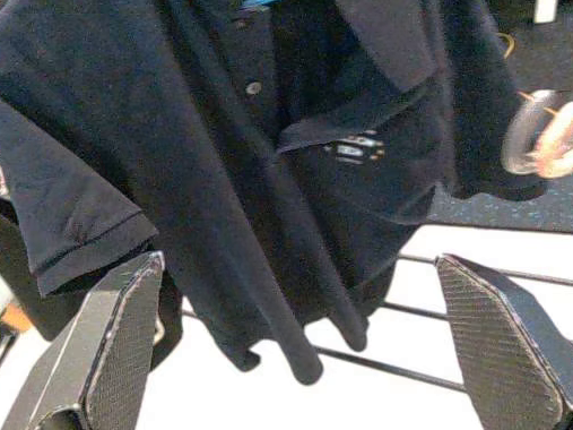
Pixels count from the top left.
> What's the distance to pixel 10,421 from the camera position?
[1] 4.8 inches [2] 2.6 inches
[2]
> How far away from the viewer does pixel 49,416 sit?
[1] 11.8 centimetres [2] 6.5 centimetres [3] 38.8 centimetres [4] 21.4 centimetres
[2]
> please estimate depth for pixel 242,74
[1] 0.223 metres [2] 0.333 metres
[2]
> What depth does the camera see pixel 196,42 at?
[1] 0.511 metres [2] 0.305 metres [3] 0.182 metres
[2]
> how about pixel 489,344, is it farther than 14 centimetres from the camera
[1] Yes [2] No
[2]
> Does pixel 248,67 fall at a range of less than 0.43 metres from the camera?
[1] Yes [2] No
[1]
